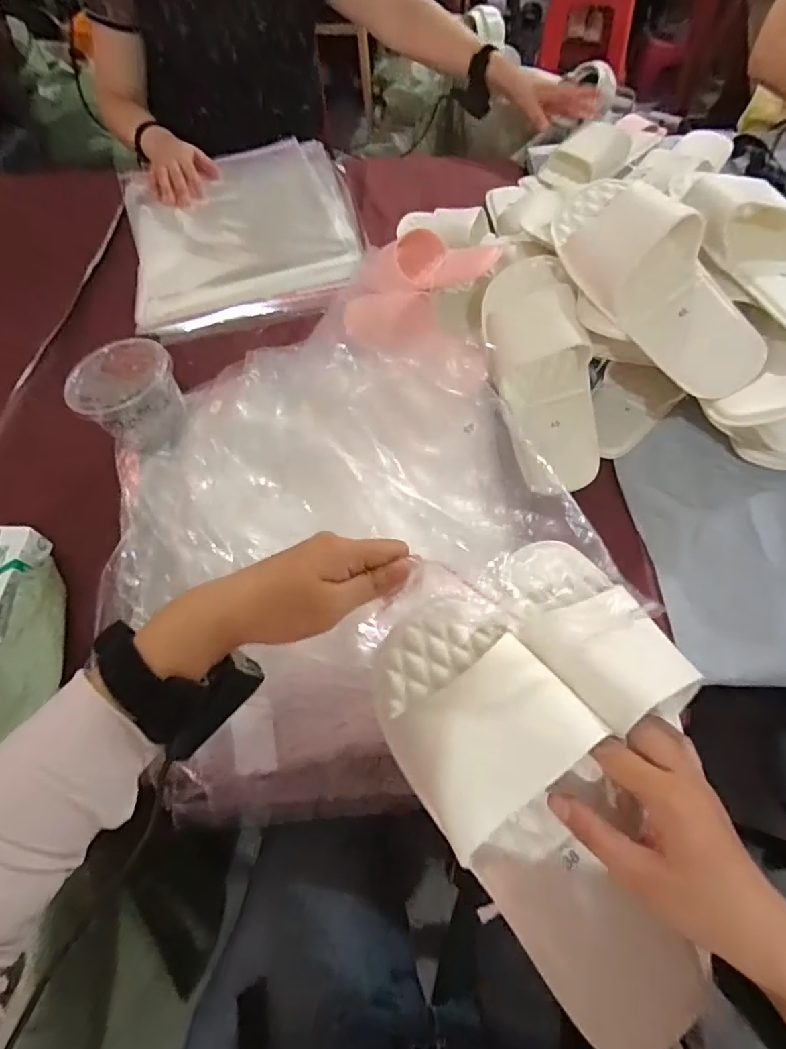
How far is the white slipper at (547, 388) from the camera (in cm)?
59.7
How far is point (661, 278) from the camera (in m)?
0.525
